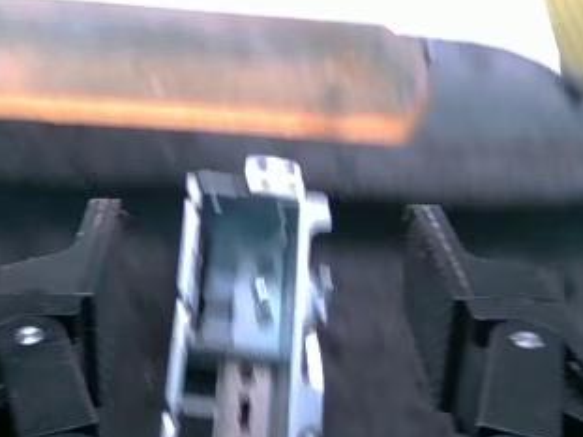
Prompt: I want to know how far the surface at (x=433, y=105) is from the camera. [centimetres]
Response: 26.3

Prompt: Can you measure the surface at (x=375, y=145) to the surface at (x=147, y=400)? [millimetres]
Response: 98

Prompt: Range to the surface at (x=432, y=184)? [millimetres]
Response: 236

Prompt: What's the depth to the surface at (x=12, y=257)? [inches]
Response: 7.9

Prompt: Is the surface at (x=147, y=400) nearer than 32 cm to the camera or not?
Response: yes

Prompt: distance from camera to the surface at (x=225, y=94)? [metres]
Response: 0.242

